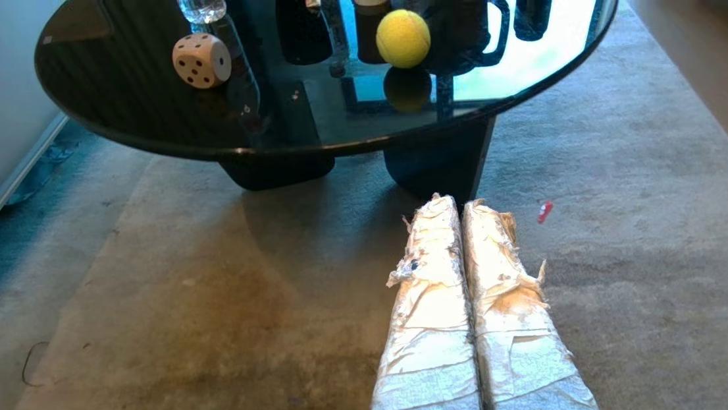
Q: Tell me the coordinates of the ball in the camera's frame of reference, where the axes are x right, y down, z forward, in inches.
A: -0.9, -9.3, 19.7
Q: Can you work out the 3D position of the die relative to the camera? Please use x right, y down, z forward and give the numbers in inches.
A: -10.6, -8.5, 20.1
